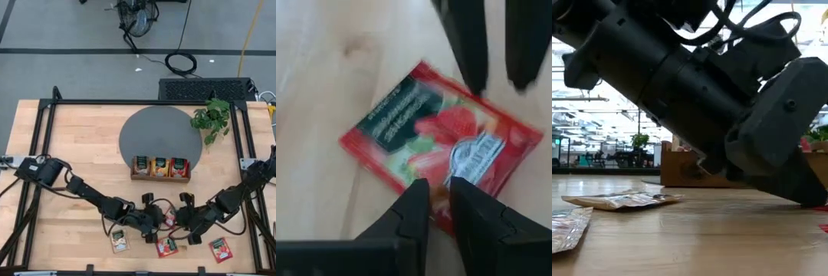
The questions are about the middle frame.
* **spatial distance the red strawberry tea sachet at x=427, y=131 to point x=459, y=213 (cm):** 4.1
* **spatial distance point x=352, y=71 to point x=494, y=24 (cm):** 9.5
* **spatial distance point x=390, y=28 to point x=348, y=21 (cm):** 3.2
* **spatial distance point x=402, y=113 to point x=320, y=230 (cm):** 6.2
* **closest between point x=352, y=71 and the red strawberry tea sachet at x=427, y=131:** red strawberry tea sachet at x=427, y=131
